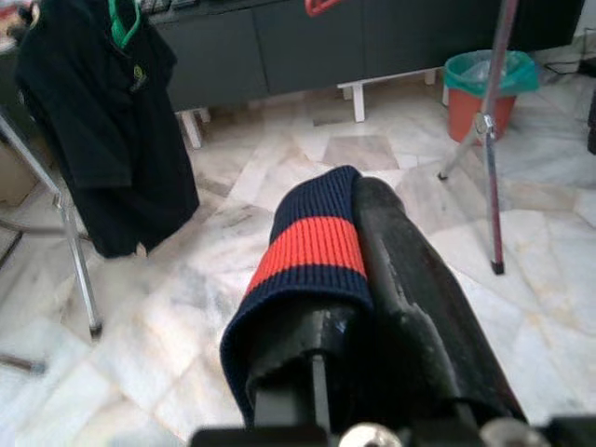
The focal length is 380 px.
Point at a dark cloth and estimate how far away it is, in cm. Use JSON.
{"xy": [96, 95], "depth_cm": 76.4}
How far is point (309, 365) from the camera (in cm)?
7.6
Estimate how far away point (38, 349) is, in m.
0.990
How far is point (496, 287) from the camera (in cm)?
92.2
